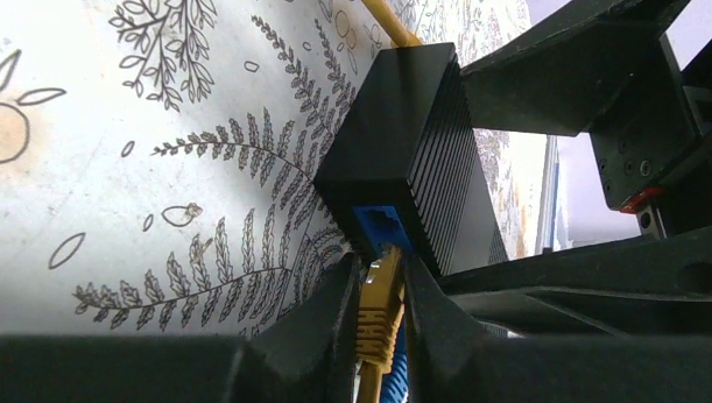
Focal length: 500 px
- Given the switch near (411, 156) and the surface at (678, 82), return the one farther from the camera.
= surface at (678, 82)
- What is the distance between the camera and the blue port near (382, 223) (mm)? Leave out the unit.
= 143
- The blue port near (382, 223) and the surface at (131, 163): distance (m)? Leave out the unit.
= 0.073
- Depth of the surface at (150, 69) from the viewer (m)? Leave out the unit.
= 0.093
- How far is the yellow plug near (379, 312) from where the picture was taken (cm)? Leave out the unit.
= 13.2
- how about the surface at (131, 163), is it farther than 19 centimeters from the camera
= no
